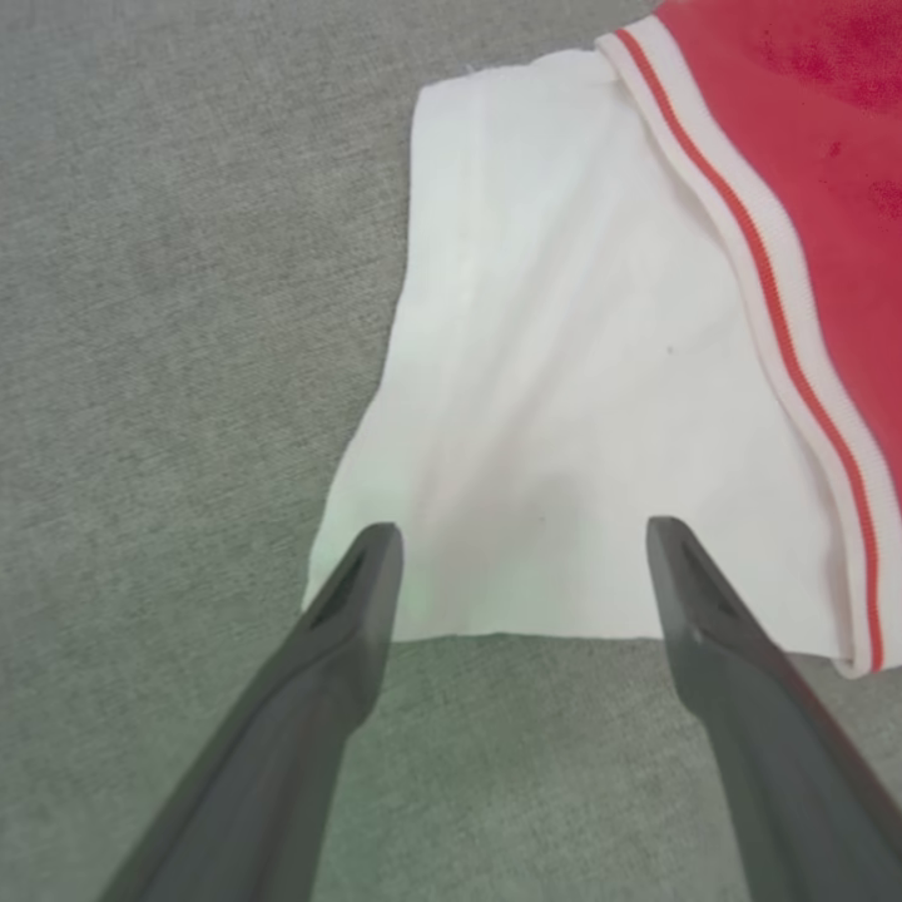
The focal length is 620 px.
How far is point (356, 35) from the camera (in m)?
0.168
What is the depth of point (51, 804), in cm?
12.7
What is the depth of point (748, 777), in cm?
6.8
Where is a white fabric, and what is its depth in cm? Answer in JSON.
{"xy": [573, 415], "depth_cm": 14.7}
